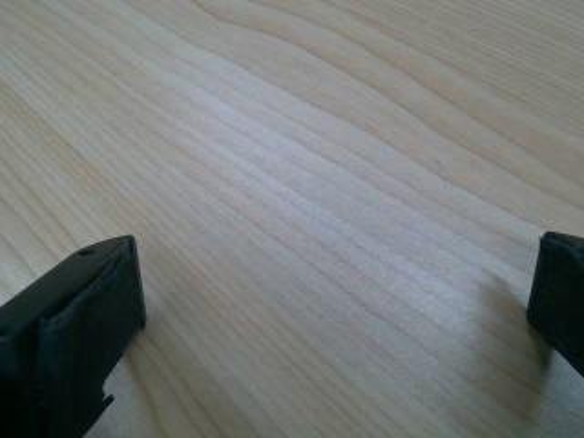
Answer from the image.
### Which is more close to camera, point (544, 126) or point (426, 311)? Format: JSON
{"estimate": "point (426, 311)"}

### What depth does the camera see point (156, 415) at, in inches? Format: JSON
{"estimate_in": 3.4}

### Depth estimate for point (225, 358), please. I need it in inches. Format: JSON
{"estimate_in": 3.6}

### From where this photo was taken, how far away is point (577, 278), in inches? Format: JSON
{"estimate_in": 2.8}

### which one closer to camera, point (121, 258) or point (176, 329)? Format: JSON
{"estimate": "point (121, 258)"}

